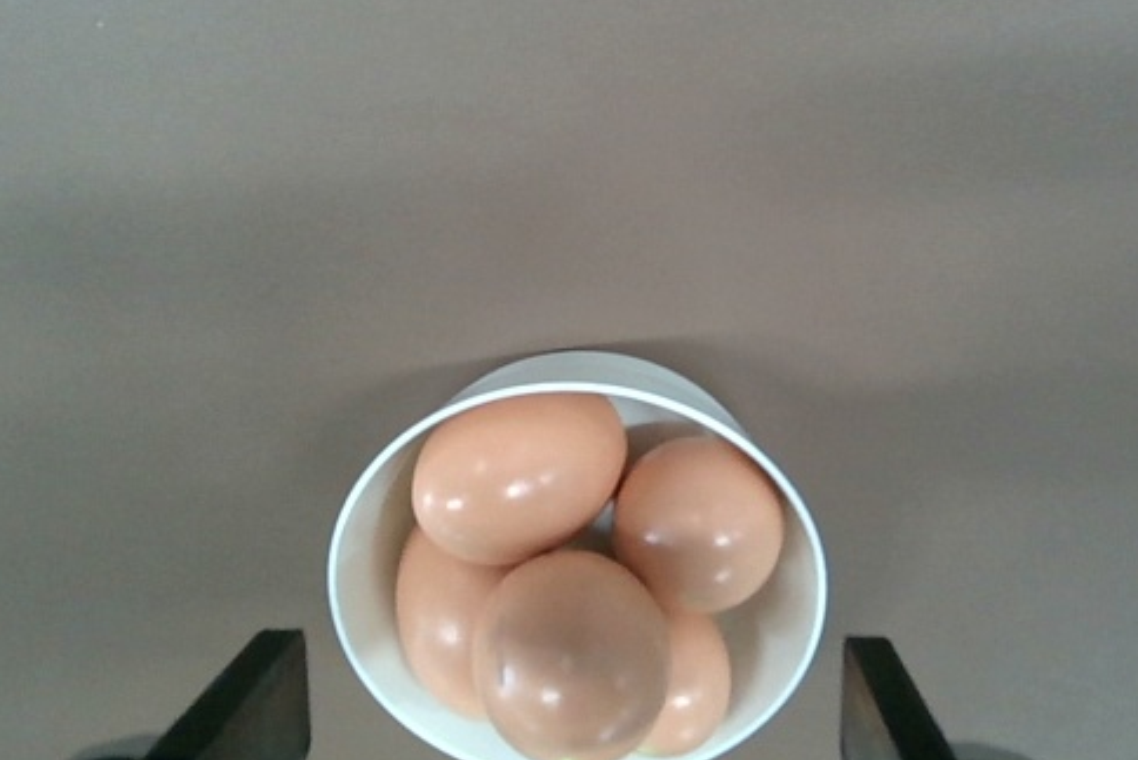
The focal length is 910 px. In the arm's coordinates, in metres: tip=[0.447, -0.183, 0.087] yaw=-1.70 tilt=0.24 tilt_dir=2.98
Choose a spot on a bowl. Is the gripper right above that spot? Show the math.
Bowl: at (770, 631)
Where the gripper would land: (596, 498)
Offset right in the picture ≈ 0.043 m
Offset up in the picture ≈ -0.045 m
Picture right, in the arm's axes = (cos(yaw), sin(yaw)) = (cos(-1.70), sin(-1.70)) = (-0.129, -0.992)
Picture up, in the arm's axes = (-sin(yaw), cos(yaw)) = (0.992, -0.129)
Move = offset right × picture right + offset up × picture up = 0.043 × (-0.129, -0.992) + (-0.045) × (0.992, -0.129) = (-0.050, -0.037) m
Target = tip + move = (0.447, -0.183) + (-0.050, -0.037) = (0.397, -0.220) m
Distance to move = √((-0.050)² + (-0.037)²) = 0.062 m
Lined up (within 0.02 m)? 0.062 ≥ 0.02, so no
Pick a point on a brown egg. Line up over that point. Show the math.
Brown egg: at (513, 474)
Where the gripper would land: (596, 498)
Offset right in the picture ≈ -0.018 m
Offset up in the picture ≈ 0.010 m
Picture right, in the arm's axes = (cos(yaw), sin(yaw)) = (cos(-1.70), sin(-1.70)) = (-0.129, -0.992)
Picture up, in the arm's axes = (-sin(yaw), cos(yaw)) = (0.992, -0.129)
Move = offset right × picture right + offset up × picture up = -0.018 × (-0.129, -0.992) + 0.010 × (0.992, -0.129) = (0.012, 0.017) m
Target = tip + move = (0.447, -0.183) + (0.012, 0.017) = (0.459, -0.166) m
Distance to move = √(0.012² + 0.017²) = 0.021 m
Already lined up (within 0.02 m)? 0.021 ≥ 0.02, so no
